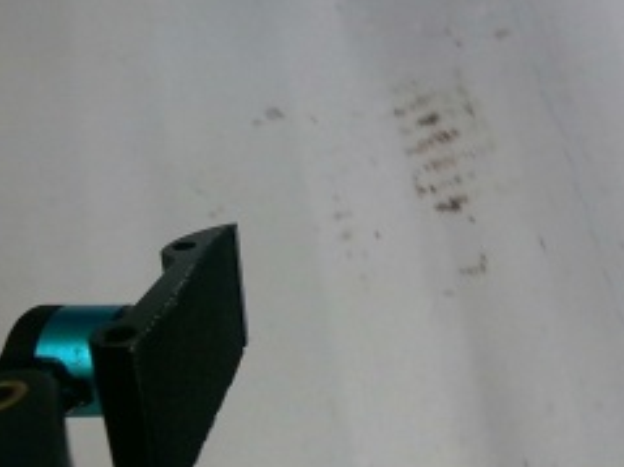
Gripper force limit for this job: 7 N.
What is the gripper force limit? The gripper force limit is 7 N.
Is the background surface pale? Yes, the background surface is pale.
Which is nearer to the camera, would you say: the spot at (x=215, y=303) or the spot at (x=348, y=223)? The spot at (x=215, y=303) sits closer.
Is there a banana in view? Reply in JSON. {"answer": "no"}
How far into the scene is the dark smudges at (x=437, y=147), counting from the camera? The depth is 28.1 centimeters.
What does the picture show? A black gripper part with a shiny teal piece is seen against a pale surface with dark marks on it.
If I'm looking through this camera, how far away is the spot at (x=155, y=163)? Looks like 30.6 centimeters.
